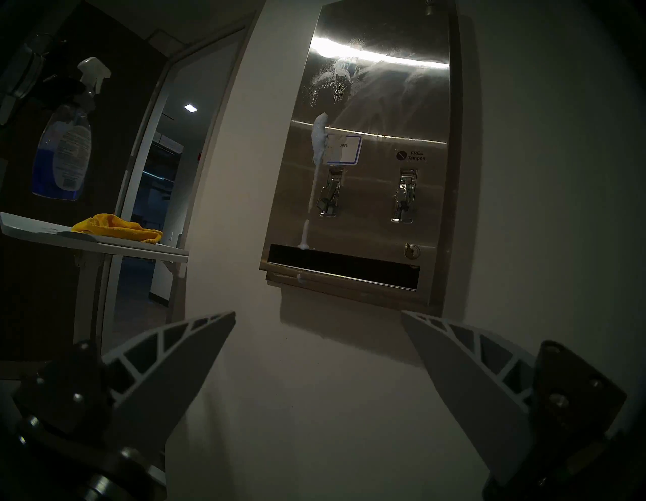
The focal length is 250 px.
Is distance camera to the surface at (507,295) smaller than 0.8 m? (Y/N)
Y
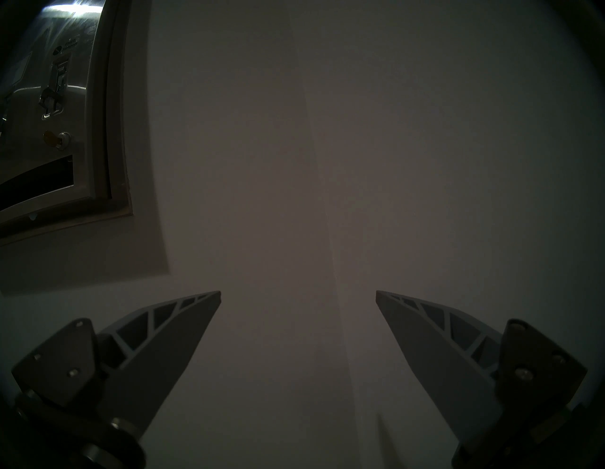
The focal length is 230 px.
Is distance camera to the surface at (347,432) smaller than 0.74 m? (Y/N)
Y
